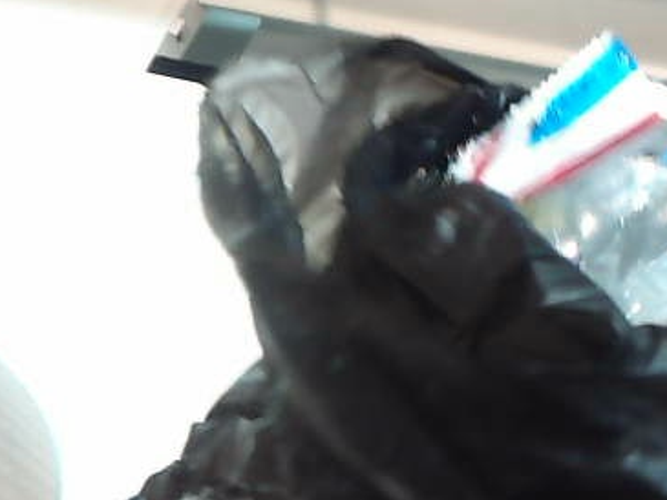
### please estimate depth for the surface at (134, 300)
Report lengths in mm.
I'd estimate 486 mm.

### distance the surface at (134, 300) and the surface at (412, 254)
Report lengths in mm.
290 mm

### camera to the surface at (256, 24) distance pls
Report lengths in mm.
About 582 mm from the camera.

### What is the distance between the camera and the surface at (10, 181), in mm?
About 544 mm from the camera.

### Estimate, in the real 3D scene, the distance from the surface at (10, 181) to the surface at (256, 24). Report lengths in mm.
Around 189 mm.

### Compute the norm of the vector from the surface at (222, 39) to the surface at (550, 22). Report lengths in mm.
Approximately 226 mm.

